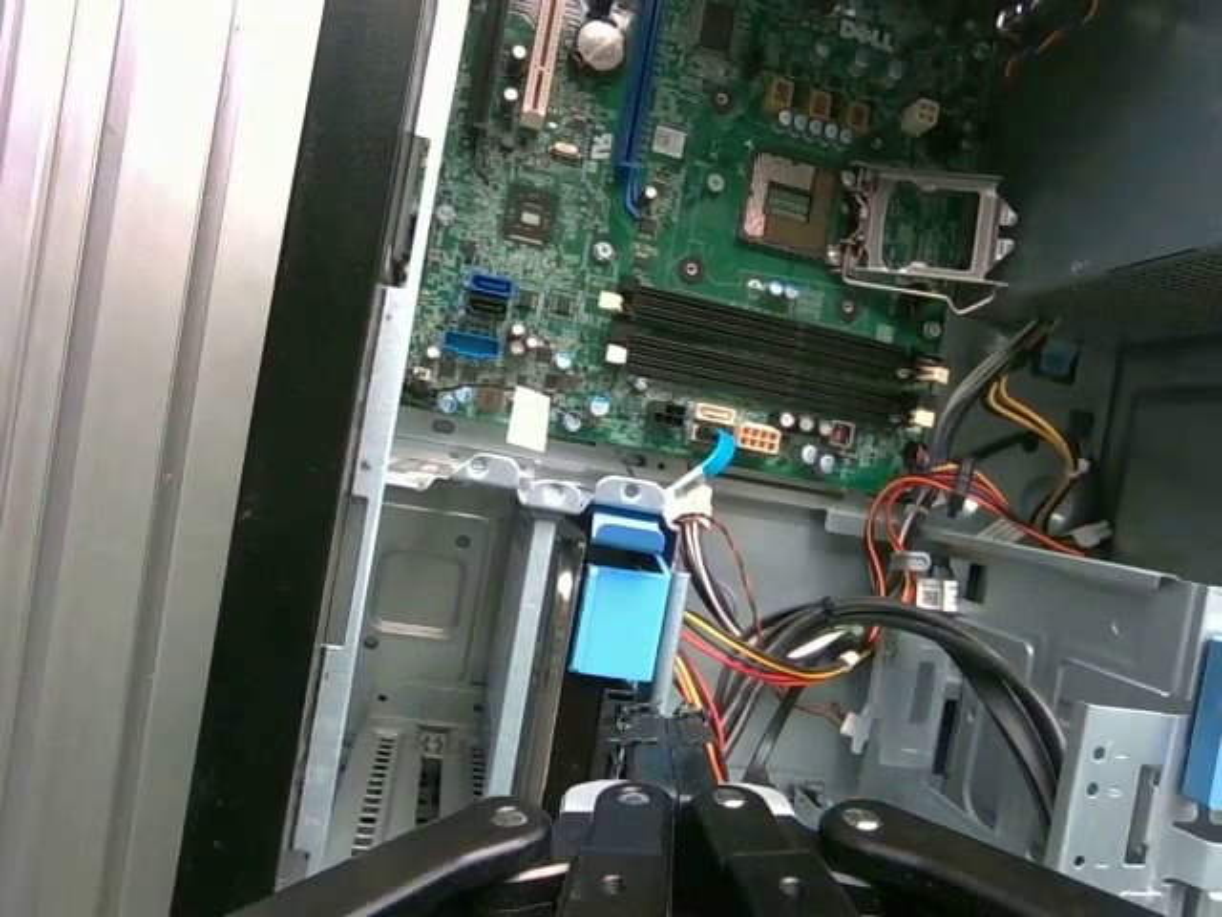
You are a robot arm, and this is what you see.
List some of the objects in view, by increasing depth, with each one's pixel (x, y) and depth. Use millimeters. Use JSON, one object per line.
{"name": "blue plastic latch", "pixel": [613, 530], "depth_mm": 179}
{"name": "blue plastic latch", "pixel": [621, 621], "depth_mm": 185}
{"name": "metal computer case", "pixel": [1123, 640], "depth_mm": 238}
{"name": "black cable bundle", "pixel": [1028, 725], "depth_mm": 253}
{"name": "green motherboard", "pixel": [638, 213], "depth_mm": 323}
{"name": "black RAM slot", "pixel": [663, 310], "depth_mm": 324}
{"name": "black RAM slot", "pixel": [650, 358], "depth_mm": 324}
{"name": "metal CPU socket bracket", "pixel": [862, 262], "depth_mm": 343}

